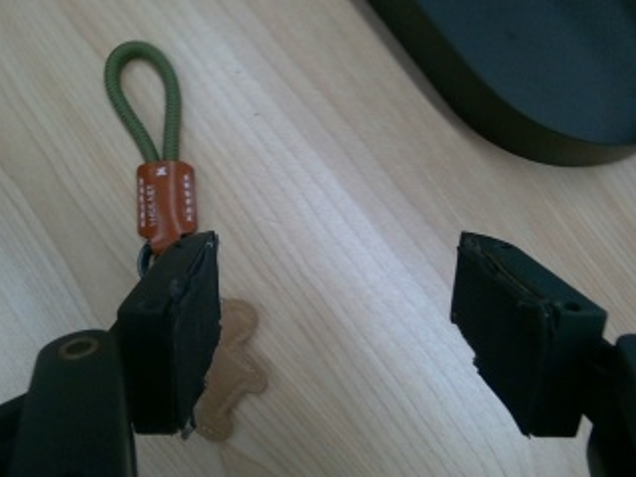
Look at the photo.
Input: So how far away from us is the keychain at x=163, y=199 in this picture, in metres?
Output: Looks like 0.183 metres.
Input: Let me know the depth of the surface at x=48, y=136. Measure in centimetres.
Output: About 19.6 centimetres from the camera.
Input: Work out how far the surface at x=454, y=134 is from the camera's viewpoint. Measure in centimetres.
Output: Maybe 21.2 centimetres.
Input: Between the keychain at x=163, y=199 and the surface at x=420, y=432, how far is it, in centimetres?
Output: About 14.9 centimetres.
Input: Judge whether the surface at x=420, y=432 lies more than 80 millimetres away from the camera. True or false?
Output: True
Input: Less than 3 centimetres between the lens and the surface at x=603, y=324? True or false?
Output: False
